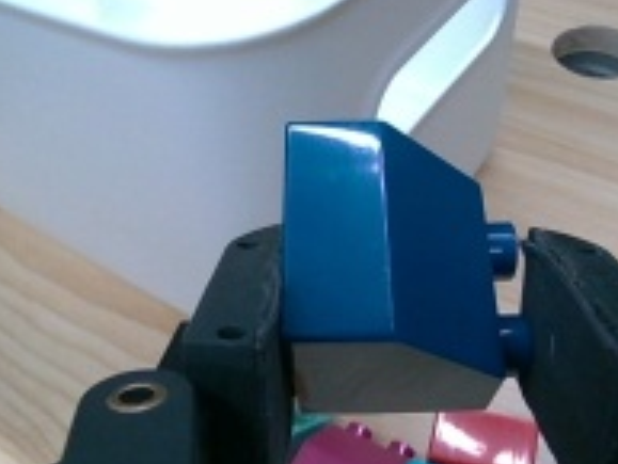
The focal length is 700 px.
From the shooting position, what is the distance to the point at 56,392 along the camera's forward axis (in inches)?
10.75

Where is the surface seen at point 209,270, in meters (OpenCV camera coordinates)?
(-0.031, 0.013, 0.225)

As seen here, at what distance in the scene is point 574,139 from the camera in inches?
13.09

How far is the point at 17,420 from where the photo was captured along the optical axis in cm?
26.6

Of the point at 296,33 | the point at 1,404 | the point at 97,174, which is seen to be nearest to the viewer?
the point at 296,33

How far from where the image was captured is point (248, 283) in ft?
0.285

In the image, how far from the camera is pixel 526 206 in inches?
12.08

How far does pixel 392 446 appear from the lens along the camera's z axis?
0.738 ft

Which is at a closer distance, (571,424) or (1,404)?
(571,424)

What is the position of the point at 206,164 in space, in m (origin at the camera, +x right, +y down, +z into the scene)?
(-0.026, -0.017, 0.182)

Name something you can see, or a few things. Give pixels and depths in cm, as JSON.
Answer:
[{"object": "blue brick", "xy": [382, 264], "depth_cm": 8.7}]

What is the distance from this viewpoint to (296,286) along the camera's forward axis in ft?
0.291

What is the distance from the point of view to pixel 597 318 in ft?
0.254

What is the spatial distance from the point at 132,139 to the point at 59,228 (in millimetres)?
120

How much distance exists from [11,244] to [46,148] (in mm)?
115

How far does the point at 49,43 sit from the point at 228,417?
0.134 metres

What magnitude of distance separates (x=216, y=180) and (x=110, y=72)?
0.037m

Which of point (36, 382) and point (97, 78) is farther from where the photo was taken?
point (36, 382)
